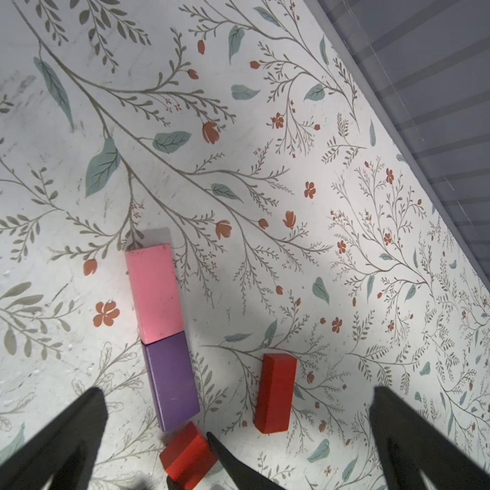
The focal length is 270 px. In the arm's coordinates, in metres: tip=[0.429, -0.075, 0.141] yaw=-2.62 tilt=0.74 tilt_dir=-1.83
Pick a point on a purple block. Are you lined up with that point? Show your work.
Purple block: at (167, 354)
Where the gripper would land, going straight down: (151, 329)
Error right in the image ≈ 0.011 m
Error up in the image ≈ -0.018 m
Image right, in the arm's axes = (cos(yaw), sin(yaw)) = (cos(-2.62), sin(-2.62)) = (-0.867, -0.498)
Image up, in the arm's axes = (-sin(yaw), cos(yaw)) = (0.498, -0.867)
Move = error right × image right + error up × image up = 0.011 × (-0.867, -0.498) + (-0.018) × (0.498, -0.867) = (-0.019, 0.010) m
Goal = tip + move = (0.429, -0.075) + (-0.019, 0.010) = (0.410, -0.065) m
Length of the move = √((-0.019)² + 0.010²) = 0.021 m
Lined up (within 0.02 m)? 0.021 ≥ 0.02, so no
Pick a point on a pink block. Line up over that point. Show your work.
Pink block: at (150, 262)
Where the gripper would land, going straight down: (151, 329)
Error right in the image ≈ -0.001 m
Error up in the image ≈ 0.042 m
Image right, in the arm's axes = (cos(yaw), sin(yaw)) = (cos(-2.62), sin(-2.62)) = (-0.867, -0.498)
Image up, in the arm's axes = (-sin(yaw), cos(yaw)) = (0.498, -0.867)
Move = error right × image right + error up × image up = -0.001 × (-0.867, -0.498) + 0.042 × (0.498, -0.867) = (0.022, -0.036) m
Goal = tip + move = (0.429, -0.075) + (0.022, -0.036) = (0.451, -0.111) m
Length of the move = √(0.022² + (-0.036)²) = 0.042 m
Lined up to begin with (within 0.02 m)? 0.042 ≥ 0.02, so no
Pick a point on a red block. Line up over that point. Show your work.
Red block: at (278, 371)
Where the gripper would land, going straight down: (151, 329)
Error right in the image ≈ 0.111 m
Error up in the image ≈ -0.050 m
Image right, in the arm's axes = (cos(yaw), sin(yaw)) = (cos(-2.62), sin(-2.62)) = (-0.867, -0.498)
Image up, in the arm's axes = (-sin(yaw), cos(yaw)) = (0.498, -0.867)
Move = error right × image right + error up × image up = 0.111 × (-0.867, -0.498) + (-0.050) × (0.498, -0.867) = (-0.121, -0.012) m
Goal = tip + move = (0.429, -0.075) + (-0.121, -0.012) = (0.308, -0.087) m
Length of the move = √((-0.121)² + (-0.012)²) = 0.122 m
Lined up to begin with (within 0.02 m)? 0.122 ≥ 0.02, so no
